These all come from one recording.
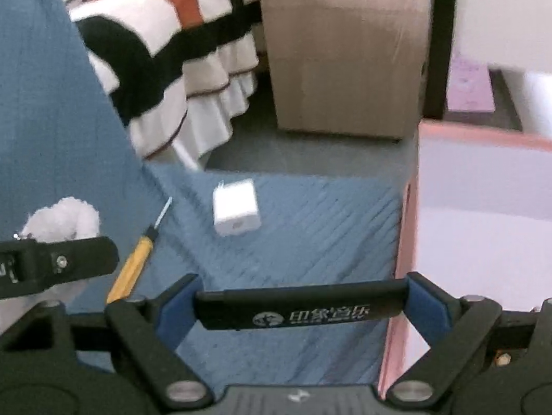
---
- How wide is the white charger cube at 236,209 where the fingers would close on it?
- 54 mm
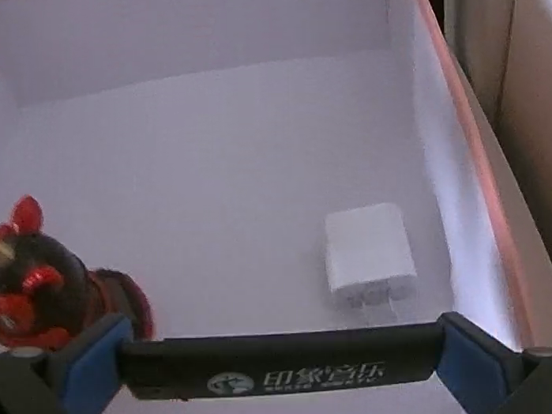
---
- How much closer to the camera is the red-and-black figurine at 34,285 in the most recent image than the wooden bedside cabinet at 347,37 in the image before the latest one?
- 680 mm
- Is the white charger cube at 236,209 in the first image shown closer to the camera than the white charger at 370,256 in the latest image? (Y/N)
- N
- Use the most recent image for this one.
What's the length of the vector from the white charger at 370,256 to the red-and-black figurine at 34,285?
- 158 mm
